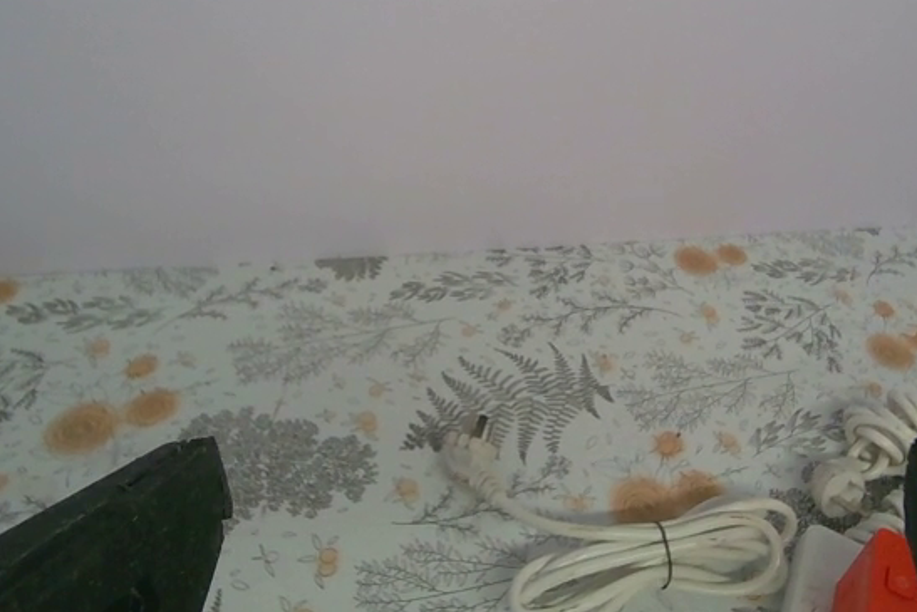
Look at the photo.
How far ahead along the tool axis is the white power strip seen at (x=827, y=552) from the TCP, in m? 0.232 meters
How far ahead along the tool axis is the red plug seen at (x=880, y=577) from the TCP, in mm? 177 millimeters
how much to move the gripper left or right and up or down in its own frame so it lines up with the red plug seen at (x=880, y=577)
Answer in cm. Right: 16.1 centimeters, down: 24.1 centimeters
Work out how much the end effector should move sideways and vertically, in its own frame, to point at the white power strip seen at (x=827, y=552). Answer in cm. Right: 16.1 centimeters, down: 28.9 centimeters
